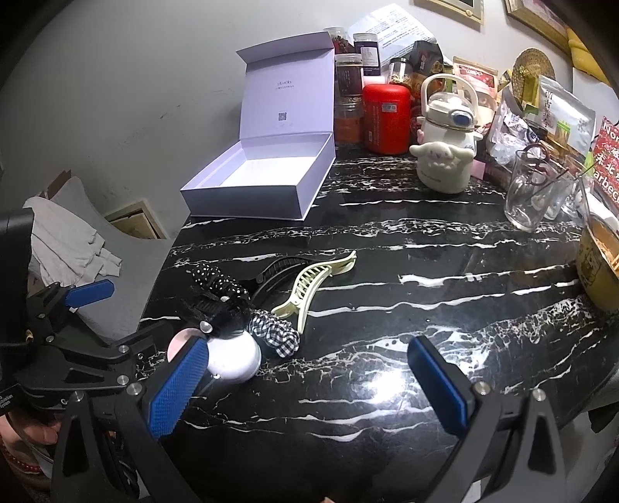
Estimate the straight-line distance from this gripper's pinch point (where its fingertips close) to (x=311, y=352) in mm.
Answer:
87

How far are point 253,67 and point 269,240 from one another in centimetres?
46.8

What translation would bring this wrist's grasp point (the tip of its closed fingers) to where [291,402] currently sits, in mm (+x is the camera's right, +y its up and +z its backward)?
(-14, -77, -48)

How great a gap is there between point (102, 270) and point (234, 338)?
813 mm

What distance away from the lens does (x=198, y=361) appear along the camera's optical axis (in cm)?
9.9

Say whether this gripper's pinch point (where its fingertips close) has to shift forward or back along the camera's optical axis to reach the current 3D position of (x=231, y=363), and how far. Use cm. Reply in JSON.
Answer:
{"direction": "forward", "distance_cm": 4.4}

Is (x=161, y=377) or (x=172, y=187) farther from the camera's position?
(x=172, y=187)

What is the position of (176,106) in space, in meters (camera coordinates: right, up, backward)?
(-0.401, 0.496, -0.526)

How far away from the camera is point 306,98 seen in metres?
0.409

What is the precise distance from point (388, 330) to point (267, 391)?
0.405 ft

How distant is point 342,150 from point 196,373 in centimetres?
51.8

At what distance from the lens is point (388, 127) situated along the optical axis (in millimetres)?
399

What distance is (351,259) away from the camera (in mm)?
258

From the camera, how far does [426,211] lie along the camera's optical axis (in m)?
0.312

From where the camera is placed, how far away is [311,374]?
192 millimetres

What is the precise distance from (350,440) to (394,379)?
6.4 cm

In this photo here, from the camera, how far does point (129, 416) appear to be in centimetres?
4.9

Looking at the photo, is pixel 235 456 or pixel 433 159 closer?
pixel 235 456

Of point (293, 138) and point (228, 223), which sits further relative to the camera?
point (293, 138)

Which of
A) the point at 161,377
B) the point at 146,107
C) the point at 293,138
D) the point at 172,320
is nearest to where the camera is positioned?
the point at 161,377

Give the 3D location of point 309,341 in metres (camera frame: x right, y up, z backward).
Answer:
(0.002, -0.069, -0.214)

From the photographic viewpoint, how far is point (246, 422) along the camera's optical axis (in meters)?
0.168

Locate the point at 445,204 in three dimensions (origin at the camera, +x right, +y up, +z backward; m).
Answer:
(0.216, 0.099, -0.319)

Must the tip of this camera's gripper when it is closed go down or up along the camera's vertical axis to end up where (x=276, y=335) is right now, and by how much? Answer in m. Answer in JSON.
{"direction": "down", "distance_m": 0.020}

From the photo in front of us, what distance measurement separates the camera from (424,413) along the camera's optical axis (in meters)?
0.150

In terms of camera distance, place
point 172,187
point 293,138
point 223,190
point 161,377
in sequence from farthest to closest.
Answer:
point 172,187 → point 293,138 → point 223,190 → point 161,377

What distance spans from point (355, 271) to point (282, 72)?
47.8 centimetres
